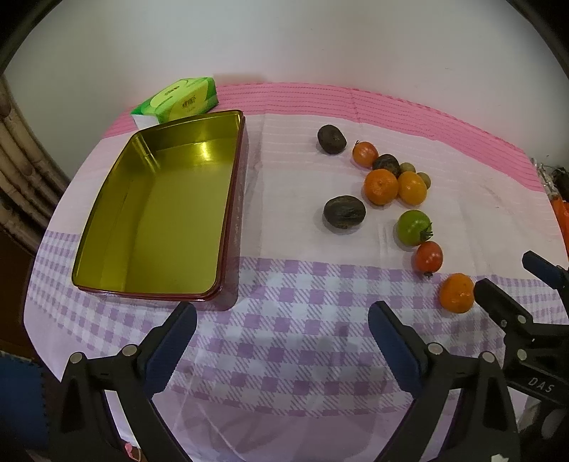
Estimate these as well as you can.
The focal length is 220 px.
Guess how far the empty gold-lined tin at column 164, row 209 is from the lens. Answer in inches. approx. 9.2 in
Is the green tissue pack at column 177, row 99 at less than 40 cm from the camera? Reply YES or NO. YES
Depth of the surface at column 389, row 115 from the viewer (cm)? approx. 32.0 cm
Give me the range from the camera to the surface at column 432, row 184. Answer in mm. approx. 244 mm
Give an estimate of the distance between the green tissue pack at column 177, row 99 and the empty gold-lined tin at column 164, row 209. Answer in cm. approx. 19.2 cm
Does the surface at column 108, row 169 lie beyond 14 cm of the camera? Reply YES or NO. YES
